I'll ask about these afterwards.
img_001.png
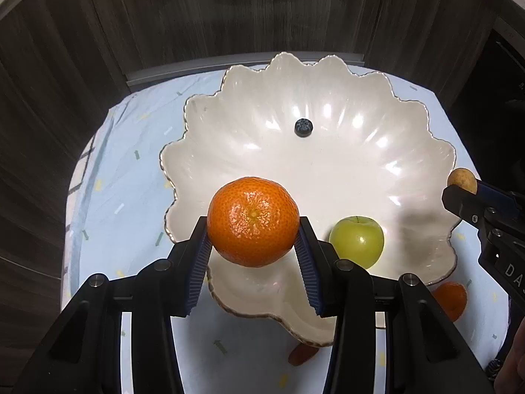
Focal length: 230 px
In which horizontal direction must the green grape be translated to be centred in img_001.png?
left
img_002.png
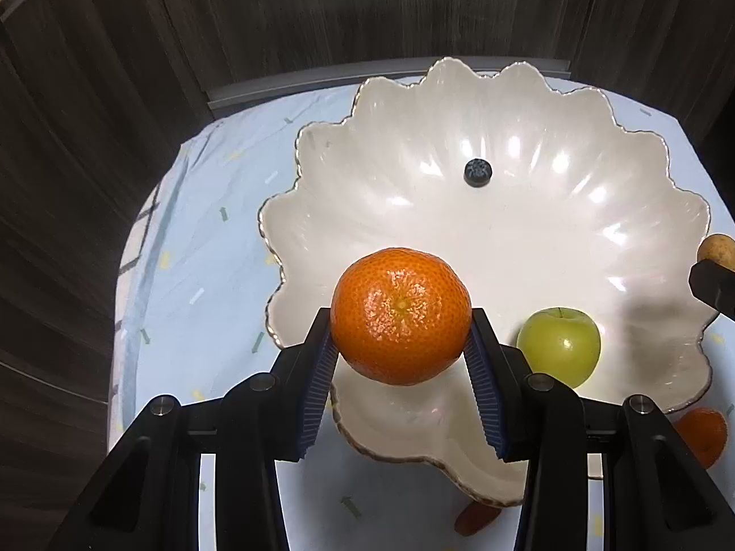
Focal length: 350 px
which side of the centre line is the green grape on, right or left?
right
